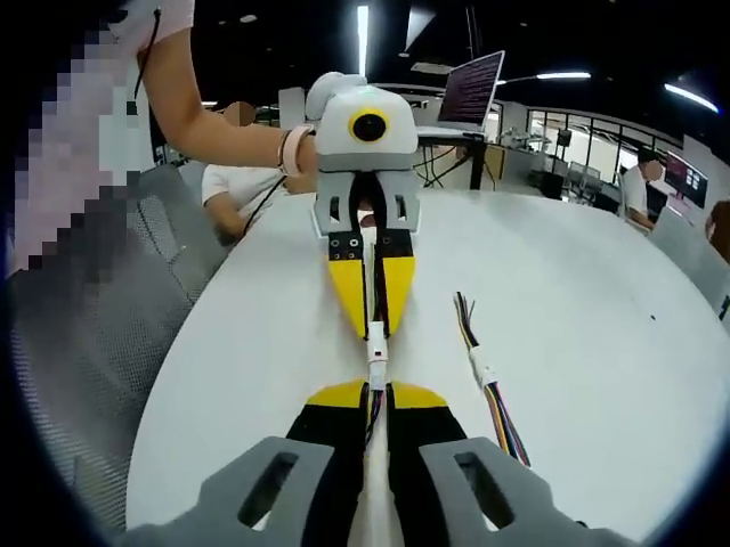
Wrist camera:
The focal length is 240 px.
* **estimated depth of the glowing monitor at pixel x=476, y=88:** 43 cm.
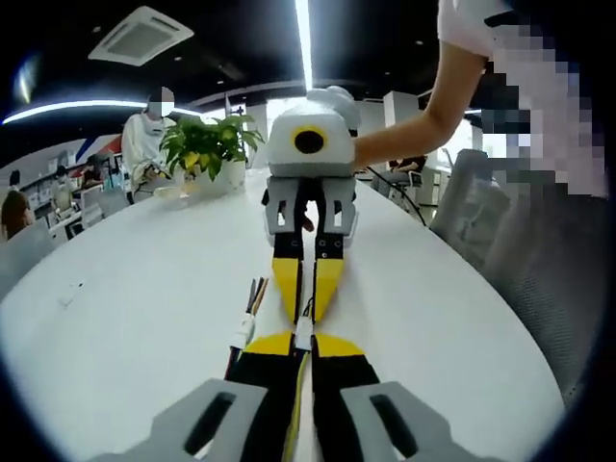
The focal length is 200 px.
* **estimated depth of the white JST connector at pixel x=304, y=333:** 12 cm.
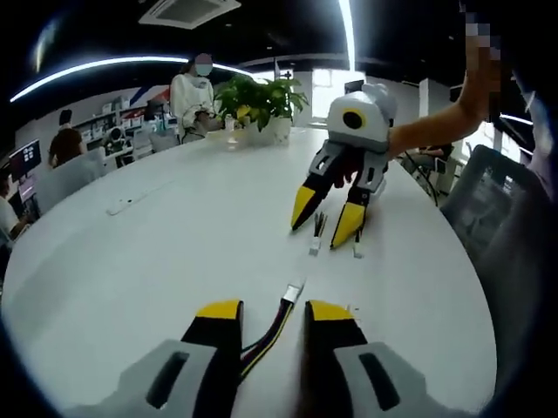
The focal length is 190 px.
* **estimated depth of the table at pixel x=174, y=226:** 21 cm.
